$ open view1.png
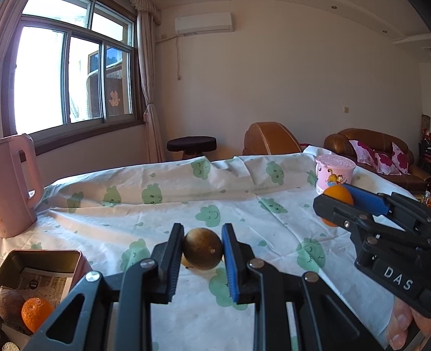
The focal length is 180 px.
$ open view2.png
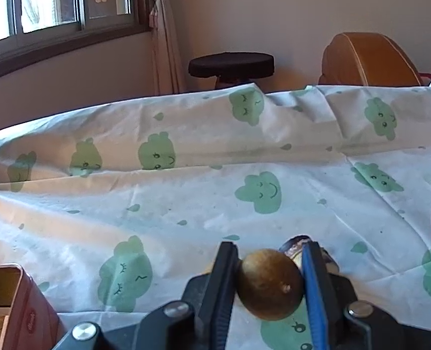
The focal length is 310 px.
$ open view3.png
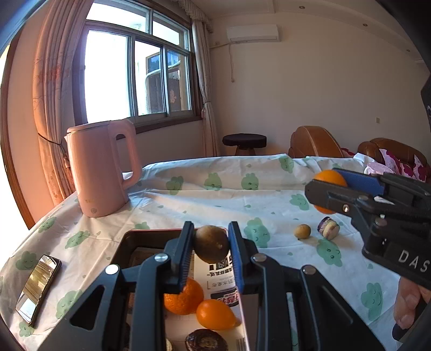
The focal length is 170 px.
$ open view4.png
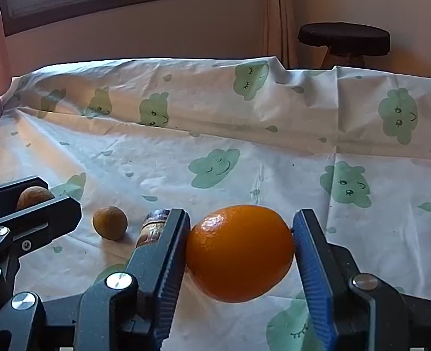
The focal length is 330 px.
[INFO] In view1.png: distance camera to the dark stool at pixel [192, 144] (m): 2.0
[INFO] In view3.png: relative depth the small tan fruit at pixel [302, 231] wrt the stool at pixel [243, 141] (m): -1.7
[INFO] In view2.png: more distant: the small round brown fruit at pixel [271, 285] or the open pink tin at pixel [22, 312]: open pink tin
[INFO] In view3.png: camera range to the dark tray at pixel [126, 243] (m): 0.2
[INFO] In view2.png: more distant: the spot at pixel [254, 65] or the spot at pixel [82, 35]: spot at pixel [254, 65]
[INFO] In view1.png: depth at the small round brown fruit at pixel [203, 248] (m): 0.1
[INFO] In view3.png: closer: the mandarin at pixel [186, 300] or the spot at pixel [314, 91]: mandarin at pixel [186, 300]
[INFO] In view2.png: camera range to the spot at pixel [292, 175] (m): 0.3
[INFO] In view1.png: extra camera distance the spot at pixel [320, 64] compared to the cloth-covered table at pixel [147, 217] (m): 1.6
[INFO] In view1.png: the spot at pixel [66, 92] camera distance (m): 1.0
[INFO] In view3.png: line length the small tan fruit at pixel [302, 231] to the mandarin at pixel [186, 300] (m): 0.2
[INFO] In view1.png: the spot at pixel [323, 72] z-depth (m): 2.0
